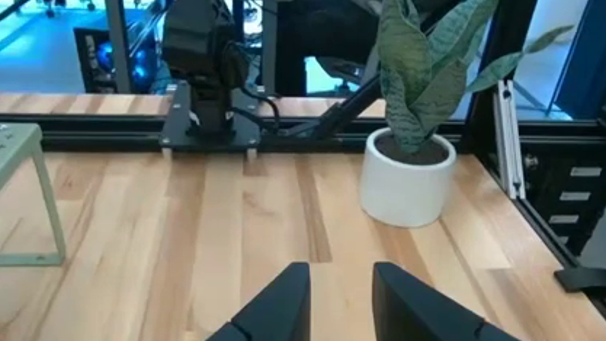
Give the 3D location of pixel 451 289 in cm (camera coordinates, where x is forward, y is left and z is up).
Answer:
(42.6, -13.6, -11.0)

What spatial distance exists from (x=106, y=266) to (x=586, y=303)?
0.440 metres

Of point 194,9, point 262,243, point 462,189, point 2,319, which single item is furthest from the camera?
point 462,189

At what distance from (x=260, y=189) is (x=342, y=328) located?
0.717 feet

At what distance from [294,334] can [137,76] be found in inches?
78.98

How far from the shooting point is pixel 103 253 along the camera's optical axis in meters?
0.440

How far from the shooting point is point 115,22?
67.86 inches

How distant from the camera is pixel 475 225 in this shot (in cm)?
51.4

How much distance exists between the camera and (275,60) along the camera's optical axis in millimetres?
1983

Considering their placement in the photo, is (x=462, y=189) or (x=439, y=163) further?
(x=462, y=189)

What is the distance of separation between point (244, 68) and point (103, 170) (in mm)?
208

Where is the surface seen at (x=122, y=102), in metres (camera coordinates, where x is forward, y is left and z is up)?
(0.733, 0.278, 0.104)

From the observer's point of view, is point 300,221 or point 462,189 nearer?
point 300,221

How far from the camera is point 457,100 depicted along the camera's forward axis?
444 millimetres

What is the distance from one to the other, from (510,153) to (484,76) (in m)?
0.186

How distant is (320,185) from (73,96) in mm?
438

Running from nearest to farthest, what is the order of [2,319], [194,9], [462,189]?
[2,319]
[194,9]
[462,189]

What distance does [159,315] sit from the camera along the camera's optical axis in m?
0.379

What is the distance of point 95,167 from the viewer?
22.42 inches

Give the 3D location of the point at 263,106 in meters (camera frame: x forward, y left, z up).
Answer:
(0.737, 0.061, 0.098)

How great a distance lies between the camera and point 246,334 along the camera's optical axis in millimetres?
69

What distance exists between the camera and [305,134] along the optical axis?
62.9cm

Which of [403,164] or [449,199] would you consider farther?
[449,199]
